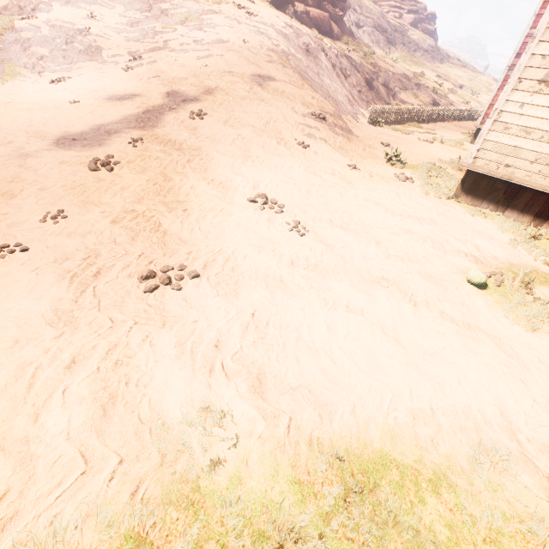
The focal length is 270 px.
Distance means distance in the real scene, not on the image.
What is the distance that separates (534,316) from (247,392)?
4.47 metres

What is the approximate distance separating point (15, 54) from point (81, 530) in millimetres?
18031

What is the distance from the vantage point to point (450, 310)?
4113 mm

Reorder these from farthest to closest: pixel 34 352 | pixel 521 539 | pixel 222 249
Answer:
1. pixel 222 249
2. pixel 34 352
3. pixel 521 539

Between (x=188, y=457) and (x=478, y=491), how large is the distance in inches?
96.0

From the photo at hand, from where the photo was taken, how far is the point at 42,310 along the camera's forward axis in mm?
3094

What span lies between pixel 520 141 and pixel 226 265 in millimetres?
7692

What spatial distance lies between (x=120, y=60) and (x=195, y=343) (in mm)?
15361

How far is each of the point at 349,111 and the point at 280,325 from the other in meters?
17.6

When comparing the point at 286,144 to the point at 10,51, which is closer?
the point at 286,144

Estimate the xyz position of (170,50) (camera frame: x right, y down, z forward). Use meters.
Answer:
(-4.87, -10.48, 12.83)

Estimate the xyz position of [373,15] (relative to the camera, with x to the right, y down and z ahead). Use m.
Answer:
(15.40, -40.19, 42.66)

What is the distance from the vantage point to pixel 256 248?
4719 millimetres

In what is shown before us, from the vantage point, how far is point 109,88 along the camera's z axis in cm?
1059

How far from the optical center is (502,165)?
6984 mm

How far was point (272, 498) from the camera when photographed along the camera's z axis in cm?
207

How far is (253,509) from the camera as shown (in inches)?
78.8

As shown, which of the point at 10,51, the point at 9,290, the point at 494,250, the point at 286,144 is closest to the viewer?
the point at 9,290

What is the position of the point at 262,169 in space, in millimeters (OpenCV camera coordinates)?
(-334, -2823, 7375)

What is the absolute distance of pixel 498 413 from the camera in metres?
2.89

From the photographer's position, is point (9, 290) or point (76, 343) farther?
point (9, 290)

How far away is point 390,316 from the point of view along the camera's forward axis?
12.7 feet

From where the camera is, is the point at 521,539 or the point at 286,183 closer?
the point at 521,539
